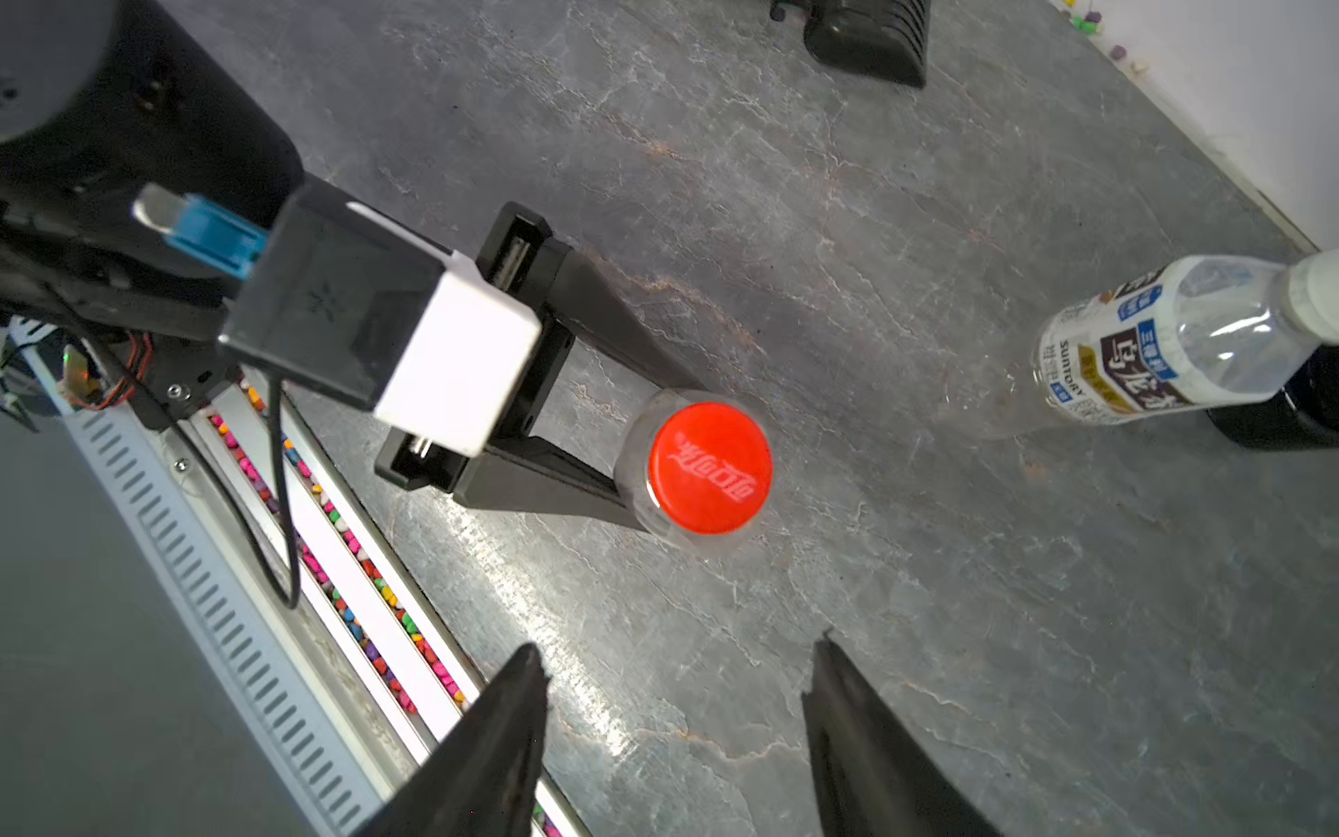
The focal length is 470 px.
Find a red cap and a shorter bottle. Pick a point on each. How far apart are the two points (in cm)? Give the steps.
Red cap: pixel (708, 469), depth ≈ 10.9 cm
Shorter bottle: pixel (1201, 335), depth ≈ 19.5 cm
Gap across the image ≈ 21.6 cm
Depth gap = 19.5 - 10.9 = 8.6 cm
Distance = sqrt(gap across the image^2 + depth gap^2) = sqrt(21.6^2 + 8.6^2) = 23.2 cm
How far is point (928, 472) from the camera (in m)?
0.357
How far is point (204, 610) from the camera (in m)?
0.331
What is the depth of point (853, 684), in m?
0.085
